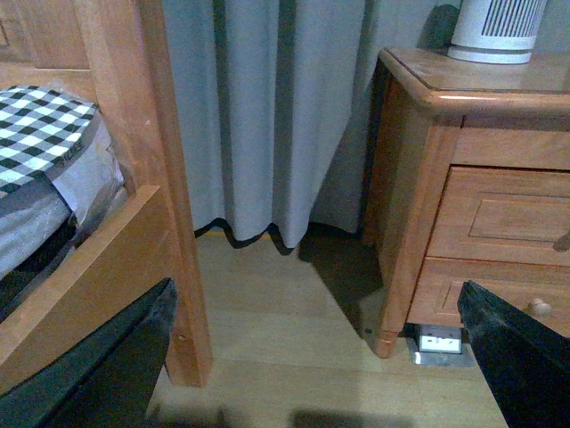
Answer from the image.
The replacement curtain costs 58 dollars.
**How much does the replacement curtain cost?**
58 dollars

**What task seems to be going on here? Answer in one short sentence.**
No clear task can be seen, as the gripper is empty and just facing the room.

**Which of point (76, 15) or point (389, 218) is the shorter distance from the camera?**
point (76, 15)

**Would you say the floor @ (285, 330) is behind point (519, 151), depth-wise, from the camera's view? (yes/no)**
Yes.

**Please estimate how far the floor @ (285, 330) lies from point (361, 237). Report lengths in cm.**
38.4

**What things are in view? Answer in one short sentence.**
There is a wooden frame with a checkered cloth, a grey-blue curtain, a black cable, a chest of drawers with a white round object on top, a small grey and white item on the floor, and dark gripper fingers.

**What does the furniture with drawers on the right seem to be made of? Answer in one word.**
Wood

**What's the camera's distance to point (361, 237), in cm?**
99.6

